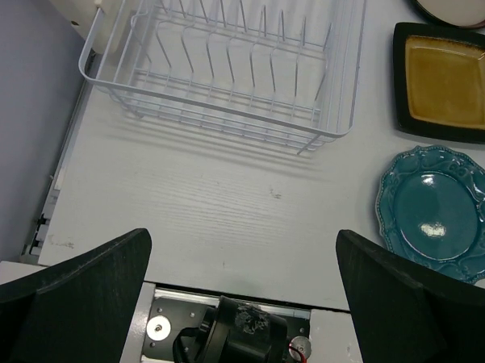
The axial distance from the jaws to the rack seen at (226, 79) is 35.5 cm.
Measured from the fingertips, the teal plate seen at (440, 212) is 41.3 cm away.
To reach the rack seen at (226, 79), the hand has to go left.
